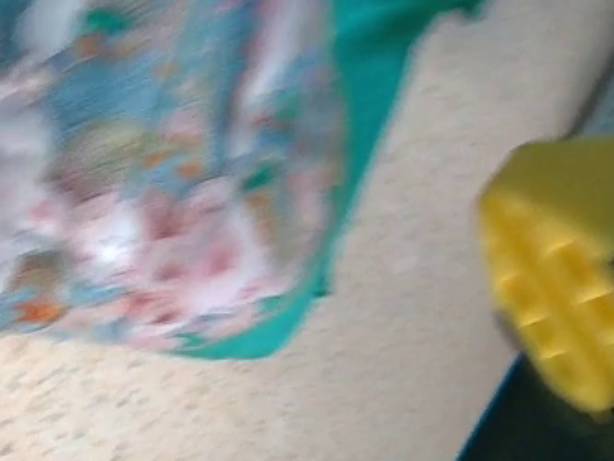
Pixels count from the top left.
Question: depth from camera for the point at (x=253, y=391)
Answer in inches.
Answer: 12.7in.

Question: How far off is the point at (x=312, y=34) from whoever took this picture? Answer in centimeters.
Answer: 19.1cm.

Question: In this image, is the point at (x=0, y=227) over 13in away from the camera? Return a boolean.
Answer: False

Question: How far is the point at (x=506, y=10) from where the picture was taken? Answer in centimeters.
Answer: 34.3cm.

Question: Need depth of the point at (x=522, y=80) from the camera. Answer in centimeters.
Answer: 39.4cm.

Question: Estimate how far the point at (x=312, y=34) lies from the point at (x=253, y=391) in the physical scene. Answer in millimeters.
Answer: 183mm.

